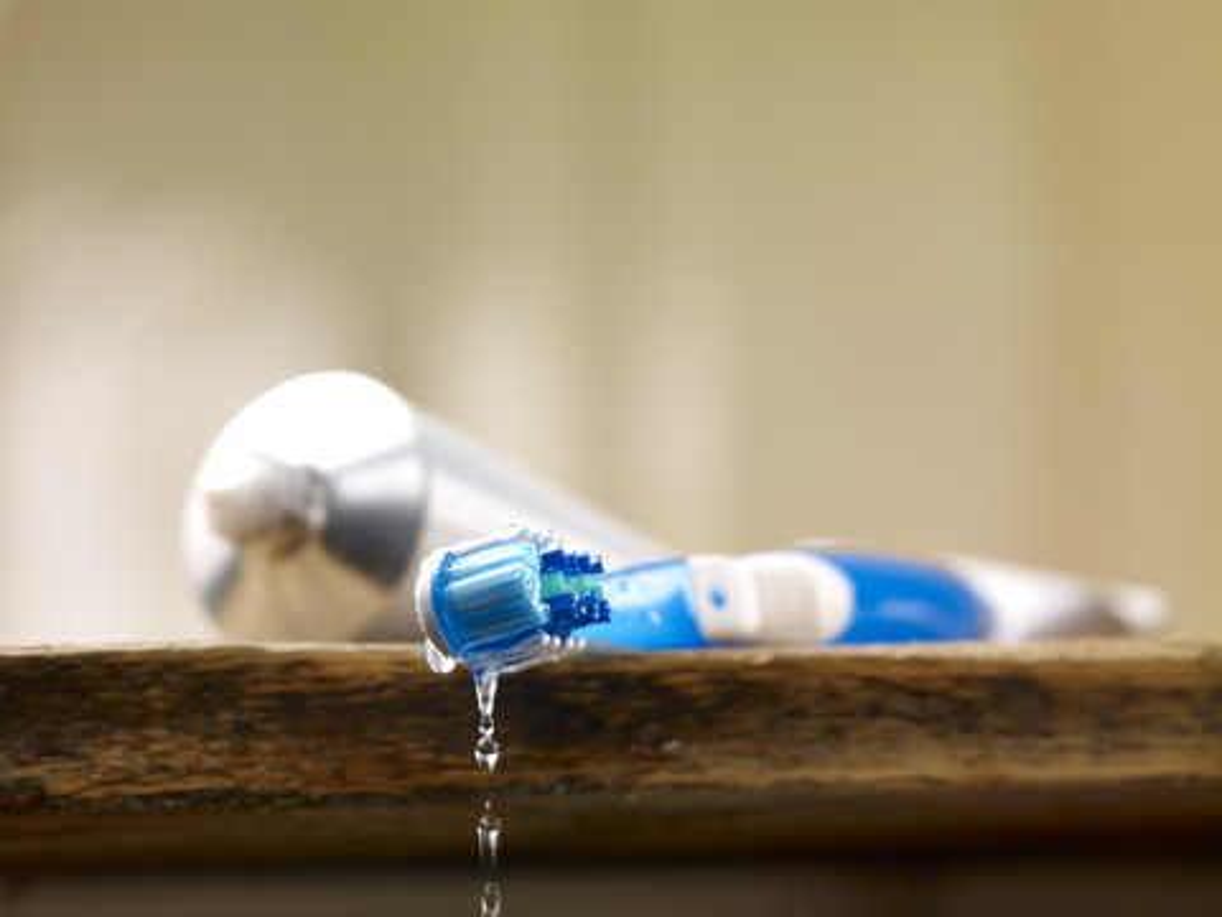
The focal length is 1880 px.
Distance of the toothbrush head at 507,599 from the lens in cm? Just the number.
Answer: 20.5
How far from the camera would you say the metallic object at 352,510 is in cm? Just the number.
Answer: 28.0
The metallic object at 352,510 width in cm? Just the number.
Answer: 4.0
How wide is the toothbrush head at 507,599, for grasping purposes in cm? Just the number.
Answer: 1.5
